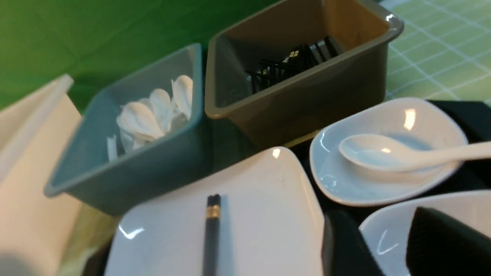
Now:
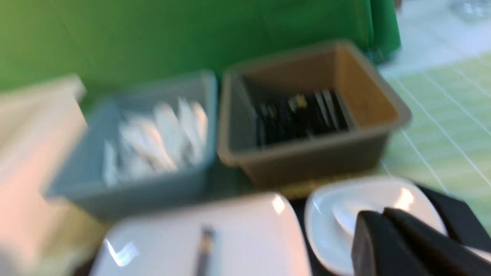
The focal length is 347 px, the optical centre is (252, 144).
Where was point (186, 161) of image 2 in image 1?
[176, 128]
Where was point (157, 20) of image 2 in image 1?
out of view
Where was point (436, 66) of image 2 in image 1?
out of view
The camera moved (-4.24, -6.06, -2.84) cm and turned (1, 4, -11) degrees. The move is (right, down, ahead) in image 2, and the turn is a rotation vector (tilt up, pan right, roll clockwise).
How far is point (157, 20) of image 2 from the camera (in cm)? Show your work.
Match in image 1: out of view, so can't triangulate
Depth ≈ 57.2 cm
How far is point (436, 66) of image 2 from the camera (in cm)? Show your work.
Match in image 1: out of view, so can't triangulate
Depth ≈ 60.9 cm
